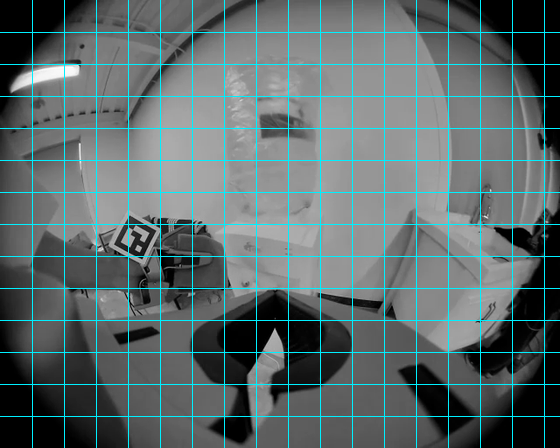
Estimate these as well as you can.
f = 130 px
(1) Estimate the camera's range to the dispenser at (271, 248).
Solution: 11.9 inches.
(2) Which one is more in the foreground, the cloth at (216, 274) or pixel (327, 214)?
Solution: The cloth at (216, 274).
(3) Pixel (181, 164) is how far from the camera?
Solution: 42.5 inches.
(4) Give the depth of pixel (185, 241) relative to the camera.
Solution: 9.4 inches.
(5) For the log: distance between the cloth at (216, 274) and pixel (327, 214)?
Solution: 25.4 inches.
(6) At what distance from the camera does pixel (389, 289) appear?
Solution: 27.4 inches.
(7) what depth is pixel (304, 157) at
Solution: 12.0 inches.
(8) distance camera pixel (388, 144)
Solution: 18.5 inches.
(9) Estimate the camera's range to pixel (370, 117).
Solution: 17.9 inches.
